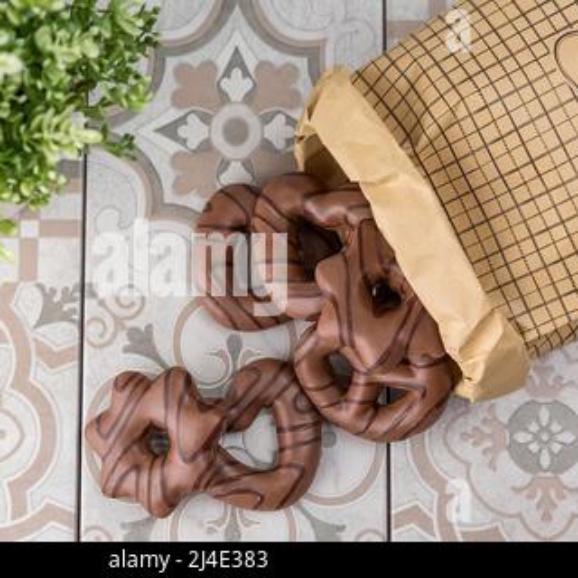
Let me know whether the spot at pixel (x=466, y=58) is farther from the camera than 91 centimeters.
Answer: No.
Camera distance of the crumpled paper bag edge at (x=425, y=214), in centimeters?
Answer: 61.0 centimeters.
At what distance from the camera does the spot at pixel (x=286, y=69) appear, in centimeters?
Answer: 69.8 centimeters.
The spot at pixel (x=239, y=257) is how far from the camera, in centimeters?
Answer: 68.8 centimeters.
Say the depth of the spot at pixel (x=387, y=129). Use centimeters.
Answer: 61.8 centimeters.
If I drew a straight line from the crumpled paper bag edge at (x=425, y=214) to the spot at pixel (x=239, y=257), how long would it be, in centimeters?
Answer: 10.6 centimeters.
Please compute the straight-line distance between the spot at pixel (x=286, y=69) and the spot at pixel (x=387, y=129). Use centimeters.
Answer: 9.4 centimeters.
